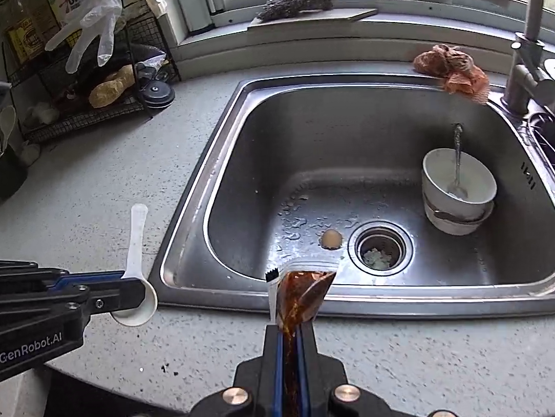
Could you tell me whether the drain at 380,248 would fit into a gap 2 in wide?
Nope
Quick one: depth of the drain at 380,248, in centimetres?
Maybe 49.6 cm.
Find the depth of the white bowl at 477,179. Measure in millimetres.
417 mm.
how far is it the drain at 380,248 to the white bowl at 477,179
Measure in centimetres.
It comes to 19.9 cm.
